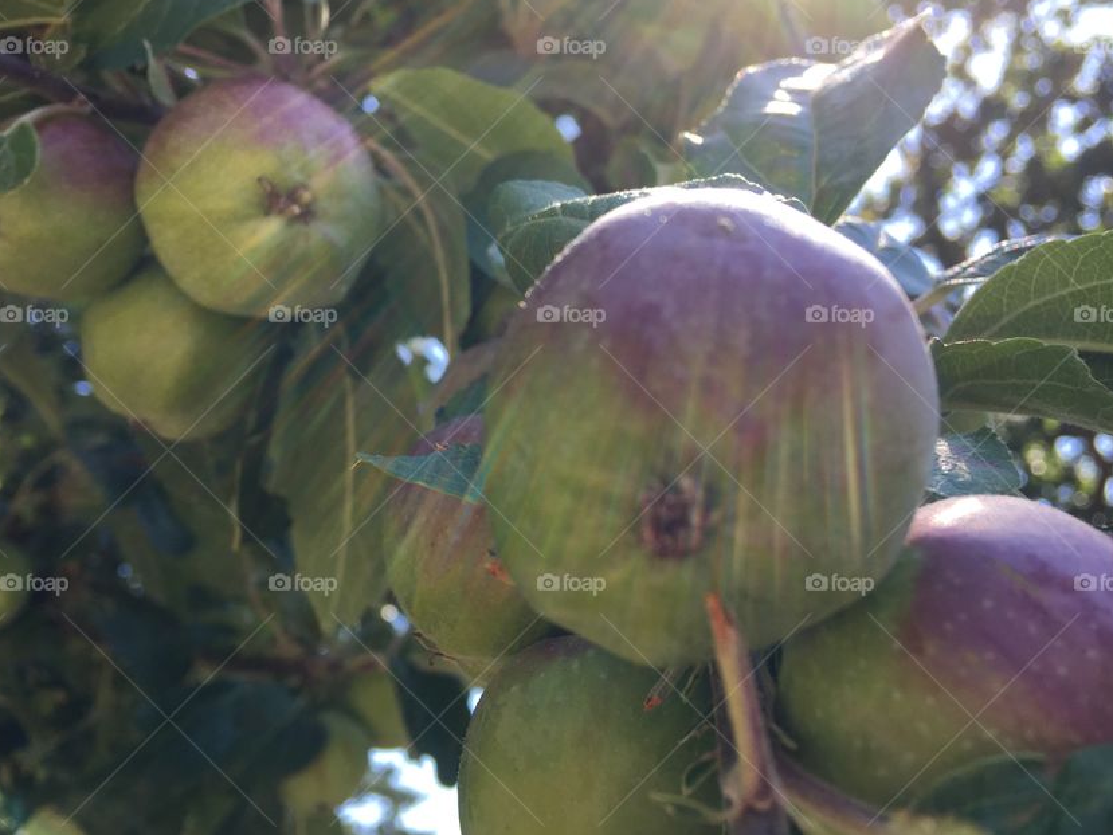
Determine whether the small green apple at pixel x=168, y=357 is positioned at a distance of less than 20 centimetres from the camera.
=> No.
